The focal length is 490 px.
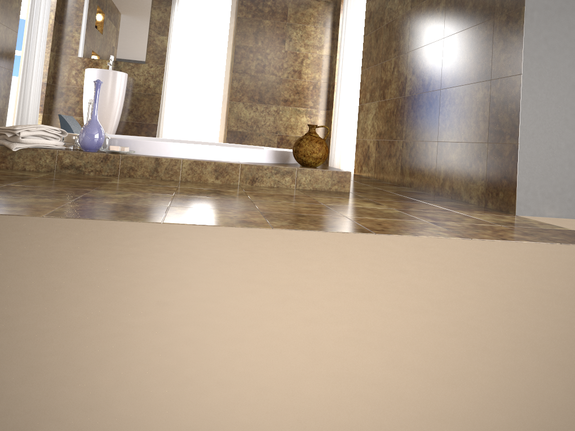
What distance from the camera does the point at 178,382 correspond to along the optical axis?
1.92ft

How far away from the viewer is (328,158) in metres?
6.01

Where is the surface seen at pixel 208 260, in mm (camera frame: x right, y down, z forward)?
(-173, 93, 1112)

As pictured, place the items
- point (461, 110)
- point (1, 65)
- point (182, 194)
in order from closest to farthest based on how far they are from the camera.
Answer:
point (182, 194), point (461, 110), point (1, 65)

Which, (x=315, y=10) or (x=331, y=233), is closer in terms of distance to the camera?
(x=331, y=233)

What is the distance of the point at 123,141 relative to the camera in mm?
2888

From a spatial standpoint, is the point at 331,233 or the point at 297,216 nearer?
the point at 331,233

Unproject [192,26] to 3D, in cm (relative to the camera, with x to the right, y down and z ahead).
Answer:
(-117, -228, 563)

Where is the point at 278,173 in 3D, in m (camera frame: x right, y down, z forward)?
(-0.05, -0.24, 2.88)

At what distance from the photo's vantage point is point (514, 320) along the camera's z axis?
0.89 meters

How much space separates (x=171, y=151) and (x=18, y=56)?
3.50 m

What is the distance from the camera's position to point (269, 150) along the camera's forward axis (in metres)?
3.16

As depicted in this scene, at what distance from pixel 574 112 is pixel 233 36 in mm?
4375

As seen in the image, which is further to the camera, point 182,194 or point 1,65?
point 1,65

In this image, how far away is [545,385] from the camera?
0.66 m

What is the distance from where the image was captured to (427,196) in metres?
3.14

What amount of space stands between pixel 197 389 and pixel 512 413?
0.34 meters

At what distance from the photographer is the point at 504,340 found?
2.60ft

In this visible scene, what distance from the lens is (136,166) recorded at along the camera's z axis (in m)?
2.73

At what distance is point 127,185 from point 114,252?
4.37 feet

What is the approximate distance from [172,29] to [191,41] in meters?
0.27

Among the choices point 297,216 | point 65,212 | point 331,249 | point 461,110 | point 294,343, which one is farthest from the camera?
point 461,110

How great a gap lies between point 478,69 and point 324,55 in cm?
348
